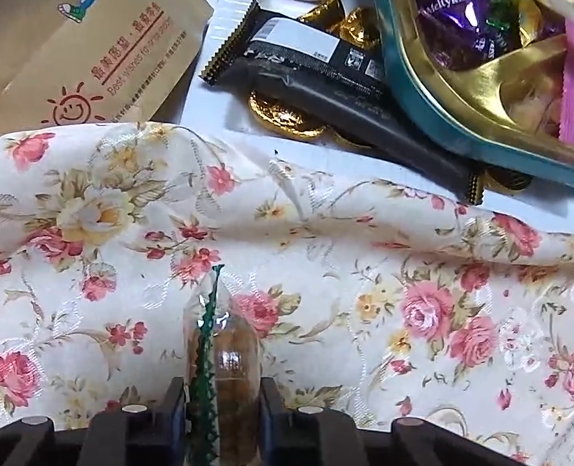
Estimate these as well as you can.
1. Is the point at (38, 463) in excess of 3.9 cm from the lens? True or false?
True.
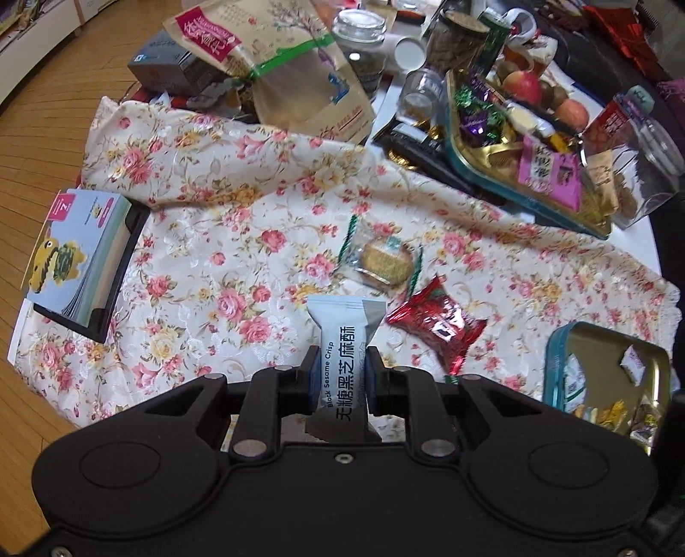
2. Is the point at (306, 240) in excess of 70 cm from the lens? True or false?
False.
